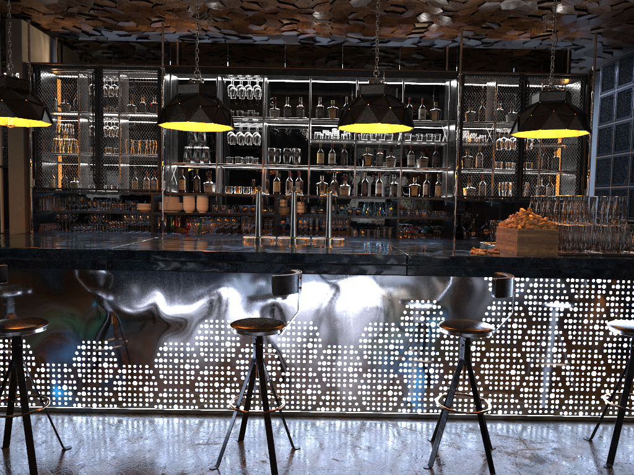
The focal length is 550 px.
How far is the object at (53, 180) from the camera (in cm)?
687.2
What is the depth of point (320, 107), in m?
6.777
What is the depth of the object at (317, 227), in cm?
671.9
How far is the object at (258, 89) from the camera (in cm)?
687.2
